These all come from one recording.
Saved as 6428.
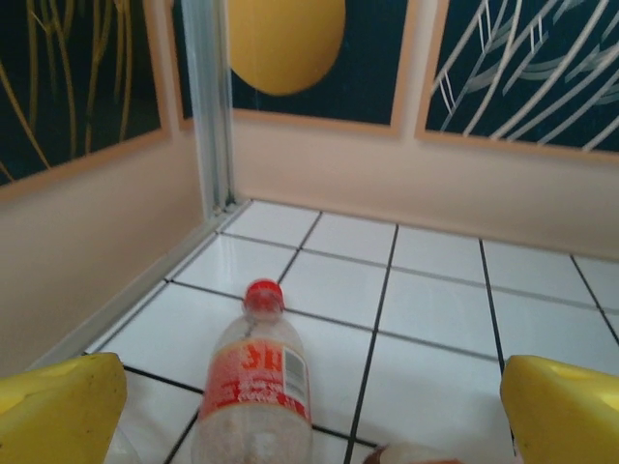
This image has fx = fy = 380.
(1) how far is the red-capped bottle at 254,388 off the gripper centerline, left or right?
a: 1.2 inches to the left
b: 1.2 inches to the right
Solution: a
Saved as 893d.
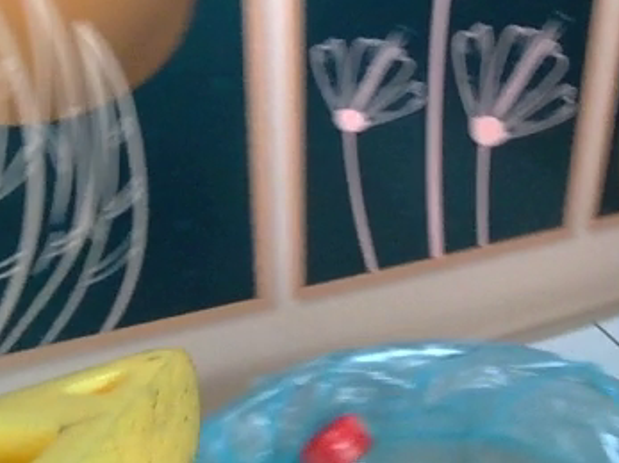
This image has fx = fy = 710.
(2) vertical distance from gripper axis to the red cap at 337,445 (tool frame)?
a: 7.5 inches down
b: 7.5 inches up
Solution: a
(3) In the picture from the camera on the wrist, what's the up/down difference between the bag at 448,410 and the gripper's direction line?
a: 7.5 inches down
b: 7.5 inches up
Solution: a
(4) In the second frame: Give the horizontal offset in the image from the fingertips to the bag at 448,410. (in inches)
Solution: 0.6 inches to the right
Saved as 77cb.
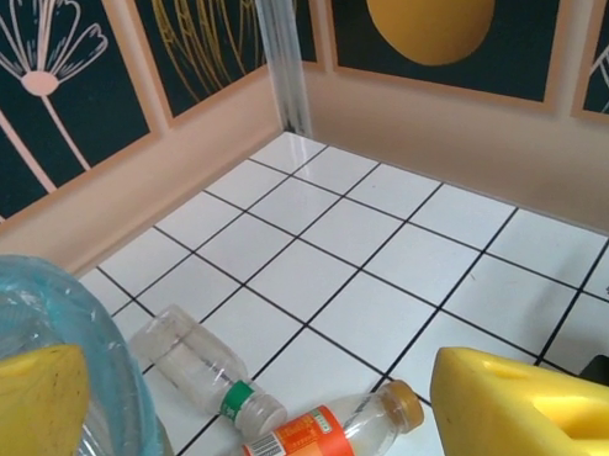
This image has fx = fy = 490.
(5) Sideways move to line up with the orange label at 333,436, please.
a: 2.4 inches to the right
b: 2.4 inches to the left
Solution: a
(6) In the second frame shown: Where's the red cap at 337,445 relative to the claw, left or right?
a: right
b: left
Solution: b
